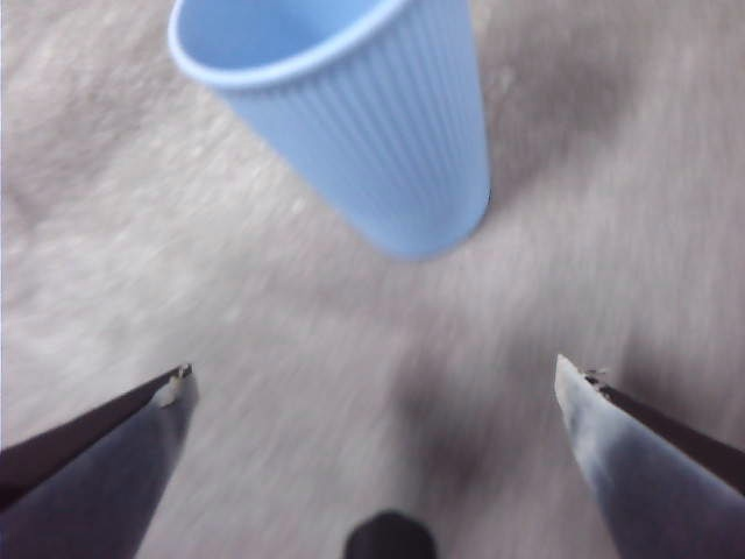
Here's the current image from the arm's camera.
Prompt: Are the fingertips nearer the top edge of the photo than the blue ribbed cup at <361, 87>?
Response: No.

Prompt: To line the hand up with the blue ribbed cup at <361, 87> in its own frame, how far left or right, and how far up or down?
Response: Left: 0.5 centimetres, then up: 6.9 centimetres.

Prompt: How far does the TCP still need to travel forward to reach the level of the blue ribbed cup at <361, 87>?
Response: 1.6 centimetres.

